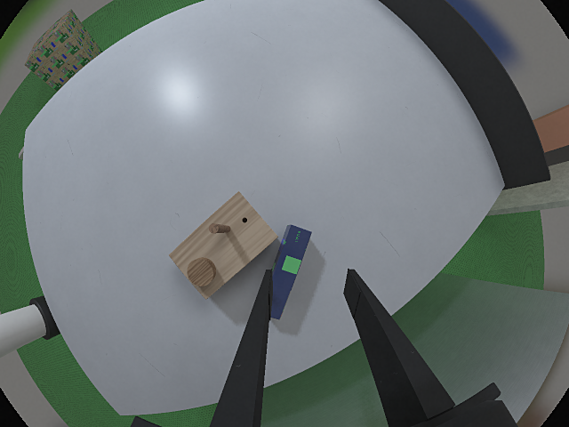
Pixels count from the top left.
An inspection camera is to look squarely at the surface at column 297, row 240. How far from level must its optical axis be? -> 90°
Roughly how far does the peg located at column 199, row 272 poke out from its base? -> 1.3cm
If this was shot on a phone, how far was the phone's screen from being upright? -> 82°
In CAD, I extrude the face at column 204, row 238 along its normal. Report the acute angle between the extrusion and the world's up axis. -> 0°
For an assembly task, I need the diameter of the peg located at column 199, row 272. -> 2.7cm
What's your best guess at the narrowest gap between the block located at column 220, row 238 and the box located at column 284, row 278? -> 0.8cm
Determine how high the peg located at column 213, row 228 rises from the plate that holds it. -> 5.8cm
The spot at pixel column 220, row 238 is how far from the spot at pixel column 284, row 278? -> 7.7cm
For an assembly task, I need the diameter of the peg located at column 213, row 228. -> 0.7cm
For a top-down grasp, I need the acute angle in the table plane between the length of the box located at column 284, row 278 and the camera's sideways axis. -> 70°
